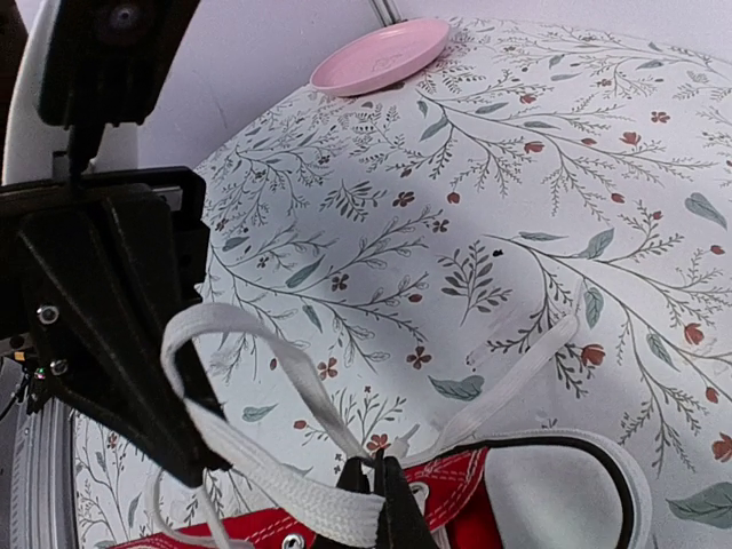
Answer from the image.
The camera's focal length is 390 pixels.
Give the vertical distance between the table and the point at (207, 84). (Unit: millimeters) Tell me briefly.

Its height is 83 mm.

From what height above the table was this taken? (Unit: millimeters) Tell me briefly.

The camera is at 174 mm.

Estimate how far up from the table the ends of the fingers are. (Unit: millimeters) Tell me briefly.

The drop is 78 mm.

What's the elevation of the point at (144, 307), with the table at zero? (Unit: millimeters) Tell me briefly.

It's 134 mm up.

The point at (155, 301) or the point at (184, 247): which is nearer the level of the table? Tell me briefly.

It's the point at (184, 247).

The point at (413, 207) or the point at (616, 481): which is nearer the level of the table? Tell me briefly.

It's the point at (413, 207).

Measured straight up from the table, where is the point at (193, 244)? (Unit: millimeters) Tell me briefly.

Its height is 110 mm.

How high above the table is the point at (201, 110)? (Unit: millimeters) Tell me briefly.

Its height is 53 mm.

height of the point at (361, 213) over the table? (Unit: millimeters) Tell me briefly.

Its height is 0 mm.

